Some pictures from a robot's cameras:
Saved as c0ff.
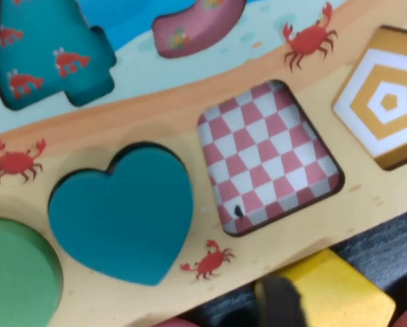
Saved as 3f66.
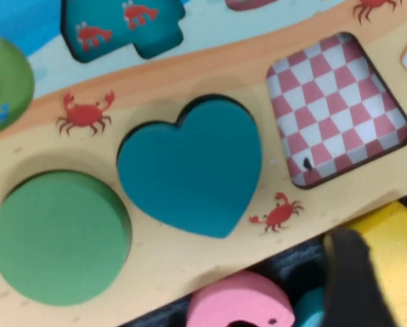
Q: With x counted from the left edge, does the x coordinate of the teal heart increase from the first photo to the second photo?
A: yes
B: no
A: A
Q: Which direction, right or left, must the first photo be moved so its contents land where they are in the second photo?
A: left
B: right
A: B
